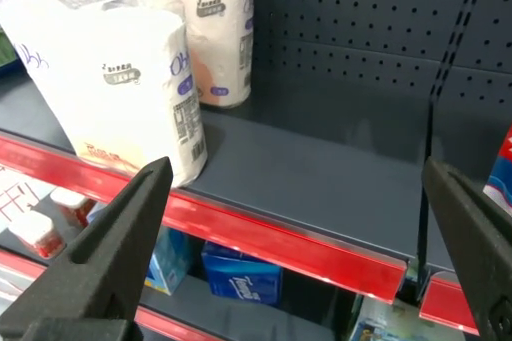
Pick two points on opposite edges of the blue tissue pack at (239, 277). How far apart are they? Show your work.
True span ≈ 13.8 cm
Opposite edges: (204, 266), (279, 290)
Span in pixels = √((279 - 204)² + (290 - 266)²) = 79 px
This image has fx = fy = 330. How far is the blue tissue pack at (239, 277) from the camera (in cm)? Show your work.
Distance = focal length · true span / span in pixels = 330 · 13.8 / 79 = 57.6 cm
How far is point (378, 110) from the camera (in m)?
0.43
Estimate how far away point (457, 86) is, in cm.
45.1
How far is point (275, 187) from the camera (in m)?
0.33
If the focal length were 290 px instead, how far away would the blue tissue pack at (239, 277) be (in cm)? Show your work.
Distance = focal length · true span / span in pixels = 290 · 13.8 / 79 = 50.7 cm
